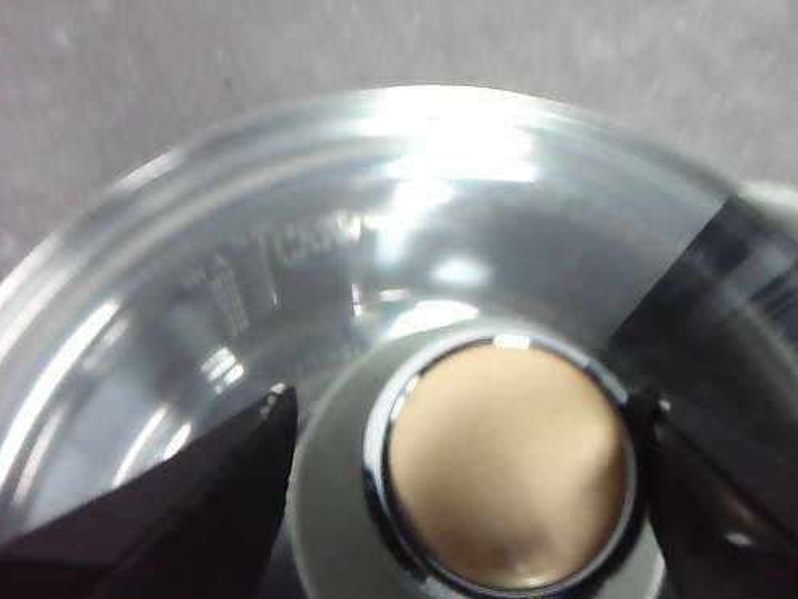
- Which vertical direction in the frame gets the lid at (339, 258) over to the knob at (505, 494)?
- down
- To get to the lid at (339, 258), must the knob at (505, 494) move right or left in the picture?
- left
- quick depth q: does the lid at (339, 258) need to go farther from the cam or closer to the cam to get to the knob at (505, 494)?
- closer
